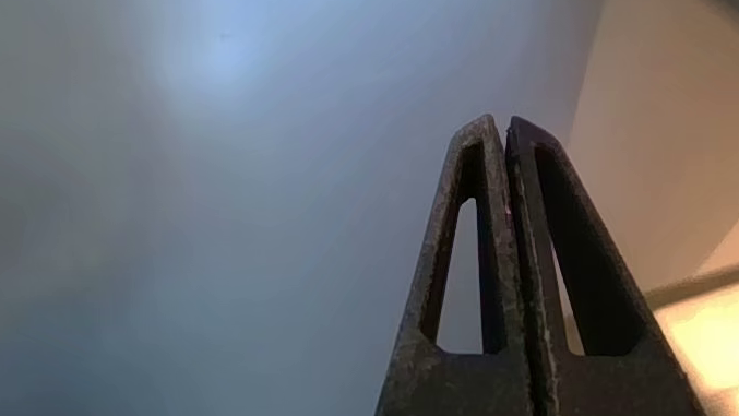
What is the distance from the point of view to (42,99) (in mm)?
506

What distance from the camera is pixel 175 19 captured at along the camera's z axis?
1.635ft

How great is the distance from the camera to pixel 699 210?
94.7 centimetres

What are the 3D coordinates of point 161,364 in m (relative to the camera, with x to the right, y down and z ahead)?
(-0.198, 0.149, 0.714)

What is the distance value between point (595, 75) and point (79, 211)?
1.537 feet

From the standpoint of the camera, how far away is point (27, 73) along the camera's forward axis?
49.2 centimetres

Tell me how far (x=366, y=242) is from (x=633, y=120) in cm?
31.2

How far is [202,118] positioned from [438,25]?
0.200 metres

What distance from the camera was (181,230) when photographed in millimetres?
617

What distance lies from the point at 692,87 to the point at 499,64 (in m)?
0.263

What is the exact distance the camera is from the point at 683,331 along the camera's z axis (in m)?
1.138

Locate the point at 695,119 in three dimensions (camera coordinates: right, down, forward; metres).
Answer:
(0.371, -0.100, 0.765)

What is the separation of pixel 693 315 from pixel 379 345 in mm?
640

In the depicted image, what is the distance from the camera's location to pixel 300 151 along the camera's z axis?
602mm

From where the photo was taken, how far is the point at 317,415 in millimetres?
856

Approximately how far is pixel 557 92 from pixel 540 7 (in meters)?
0.097

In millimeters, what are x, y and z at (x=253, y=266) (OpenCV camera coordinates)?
(-104, 53, 669)

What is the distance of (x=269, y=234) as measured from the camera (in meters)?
0.649

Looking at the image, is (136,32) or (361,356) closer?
(136,32)

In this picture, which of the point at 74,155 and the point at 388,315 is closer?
the point at 74,155
